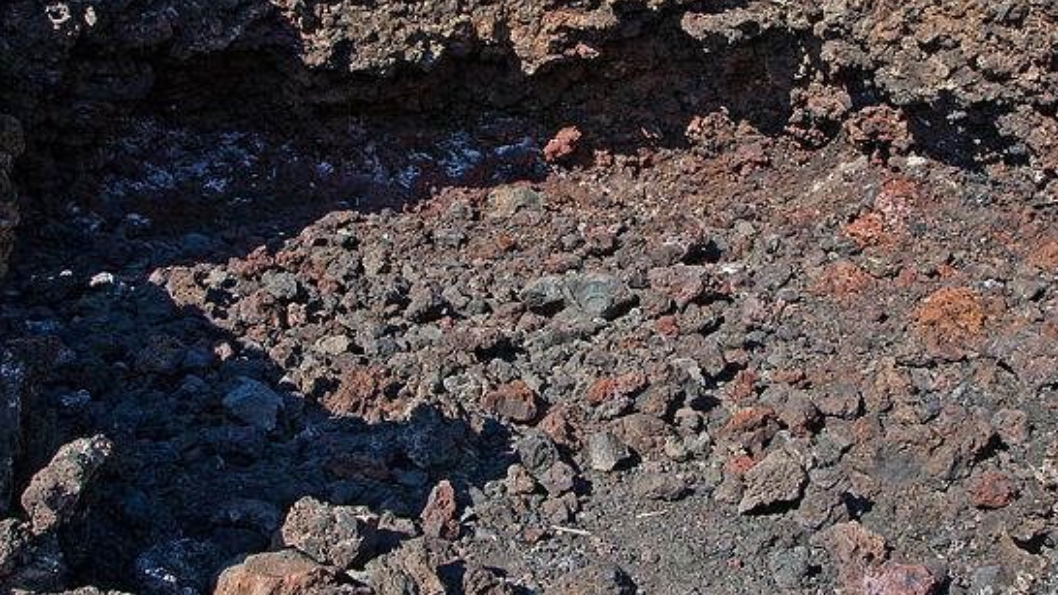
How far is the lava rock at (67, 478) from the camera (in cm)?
319.5
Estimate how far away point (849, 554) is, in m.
3.867
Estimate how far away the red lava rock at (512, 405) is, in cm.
477.3
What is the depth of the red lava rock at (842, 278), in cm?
557.0
